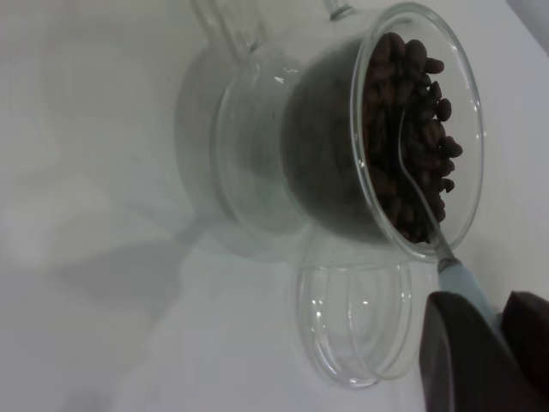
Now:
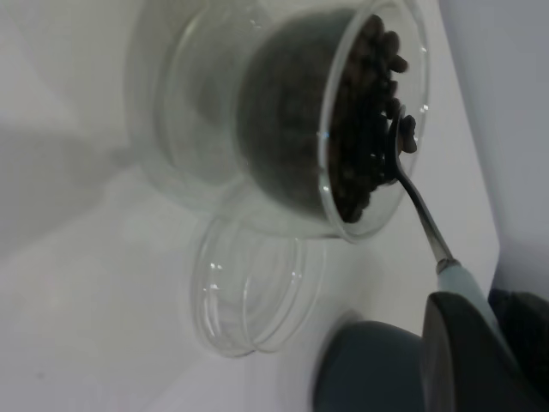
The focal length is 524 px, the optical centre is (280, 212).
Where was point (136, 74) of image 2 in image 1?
[186, 162]
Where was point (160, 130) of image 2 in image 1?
[223, 203]
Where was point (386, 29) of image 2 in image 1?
[405, 41]
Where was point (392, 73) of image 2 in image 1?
[429, 76]
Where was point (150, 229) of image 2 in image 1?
[240, 295]
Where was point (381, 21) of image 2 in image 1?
[396, 36]
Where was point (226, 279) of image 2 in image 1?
[328, 318]
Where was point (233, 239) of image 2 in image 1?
[324, 278]
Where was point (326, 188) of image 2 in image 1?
[383, 221]
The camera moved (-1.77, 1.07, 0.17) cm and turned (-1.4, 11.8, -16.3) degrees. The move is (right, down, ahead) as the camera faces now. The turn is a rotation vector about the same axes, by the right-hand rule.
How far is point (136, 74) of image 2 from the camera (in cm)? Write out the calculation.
Match in image 1: (186, 162)
Lens distortion: small
Without the rotation = (186, 162) rotated by (1.4, -11.8, 16.3) degrees = (91, 104)
Shift in x = 91 - 136 = -45 px
Pixels from centre = 91 - 280 = -189 px
Depth = (focal length * move right - pixels from centre * move ahead) / shift = (524 * (-1.77) - (-189) * 0.17) / (-45) = (-927.48 - (-32.13)) / (-45) = -895.35 / (-45) = 19.9 cm
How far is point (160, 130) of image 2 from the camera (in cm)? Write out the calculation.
Match in image 1: (223, 203)
Lens distortion: small
Without the rotation = (223, 203) rotated by (1.4, -11.8, 16.3) degrees = (118, 158)
Shift in x = 118 - 160 = -42 px
Pixels from centre = 118 - 280 = -162 px
Depth = (focal length * move right - pixels from centre * move ahead) / shift = (524 * (-1.77) - (-162) * 0.17) / (-42) = (-927.48 - (-27.54)) / (-42) = -899.94 / (-42) = 21.4 cm
